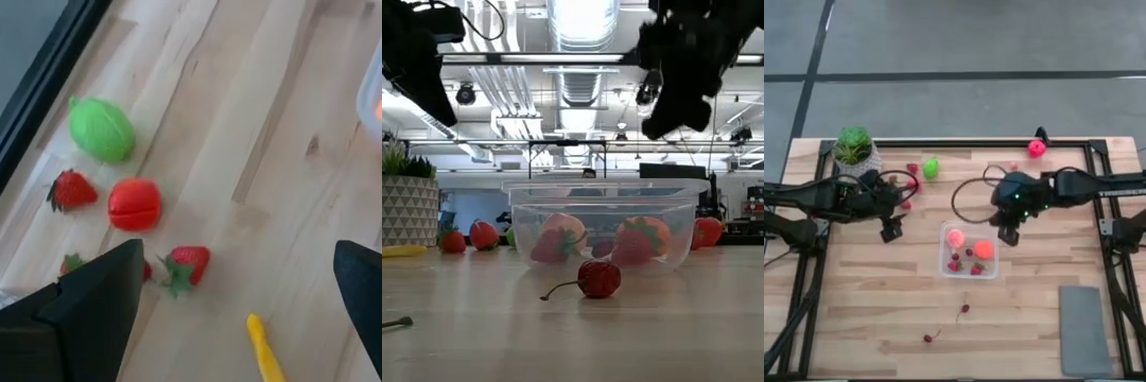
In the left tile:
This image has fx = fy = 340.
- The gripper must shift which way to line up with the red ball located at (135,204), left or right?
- left
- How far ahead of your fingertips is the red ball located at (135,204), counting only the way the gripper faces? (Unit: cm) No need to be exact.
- 16 cm
